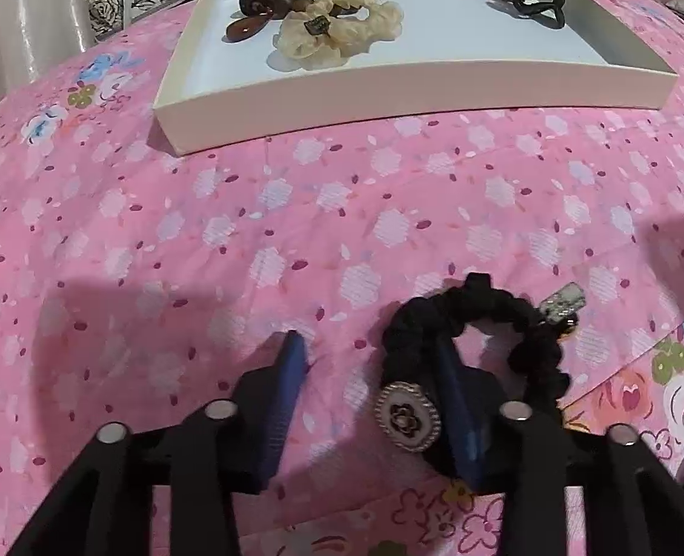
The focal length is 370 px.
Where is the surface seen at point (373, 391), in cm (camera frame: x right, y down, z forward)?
(1.0, 3.8, 12.0)

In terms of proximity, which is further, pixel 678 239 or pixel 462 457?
pixel 678 239

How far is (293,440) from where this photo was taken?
0.115 meters

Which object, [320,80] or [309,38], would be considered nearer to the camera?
[320,80]

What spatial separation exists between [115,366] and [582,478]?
159 millimetres

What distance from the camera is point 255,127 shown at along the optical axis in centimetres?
17.3

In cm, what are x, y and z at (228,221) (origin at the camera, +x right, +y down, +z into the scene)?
(-5.0, -2.4, 15.8)

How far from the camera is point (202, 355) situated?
131 millimetres

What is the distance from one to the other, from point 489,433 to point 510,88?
172 millimetres

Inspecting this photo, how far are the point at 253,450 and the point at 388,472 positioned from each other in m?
0.055

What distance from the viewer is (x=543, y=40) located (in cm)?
21.5

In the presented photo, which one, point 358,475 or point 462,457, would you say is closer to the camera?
point 462,457

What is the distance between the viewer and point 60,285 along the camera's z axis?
14.5 centimetres

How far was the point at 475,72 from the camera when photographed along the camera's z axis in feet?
0.511

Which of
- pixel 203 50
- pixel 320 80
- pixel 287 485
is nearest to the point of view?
pixel 287 485

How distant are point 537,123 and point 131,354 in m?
0.227

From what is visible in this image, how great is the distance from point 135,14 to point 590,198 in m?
0.803

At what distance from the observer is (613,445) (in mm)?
60

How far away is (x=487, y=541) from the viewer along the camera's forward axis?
92 mm

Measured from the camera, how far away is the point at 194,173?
17.4cm

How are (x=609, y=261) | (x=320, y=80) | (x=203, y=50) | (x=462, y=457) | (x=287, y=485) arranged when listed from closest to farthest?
(x=462, y=457) → (x=287, y=485) → (x=609, y=261) → (x=320, y=80) → (x=203, y=50)

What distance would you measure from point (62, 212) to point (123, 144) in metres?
0.055

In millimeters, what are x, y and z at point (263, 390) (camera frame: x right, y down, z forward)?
(-20, 28, 91)
